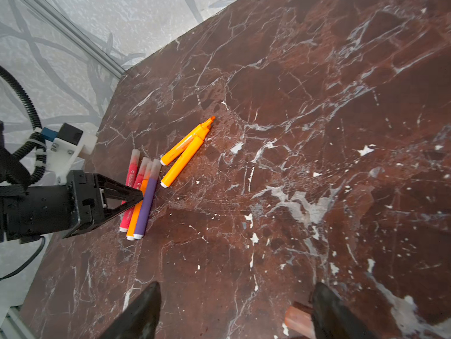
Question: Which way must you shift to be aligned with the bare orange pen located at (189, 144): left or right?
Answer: left

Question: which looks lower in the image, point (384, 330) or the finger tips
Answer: point (384, 330)

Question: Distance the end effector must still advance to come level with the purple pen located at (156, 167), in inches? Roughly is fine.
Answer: around 11 inches

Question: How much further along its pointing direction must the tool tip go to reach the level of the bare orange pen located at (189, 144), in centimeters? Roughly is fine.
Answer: around 25 centimeters

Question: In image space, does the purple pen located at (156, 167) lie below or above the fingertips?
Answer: above

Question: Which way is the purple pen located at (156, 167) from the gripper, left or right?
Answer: left

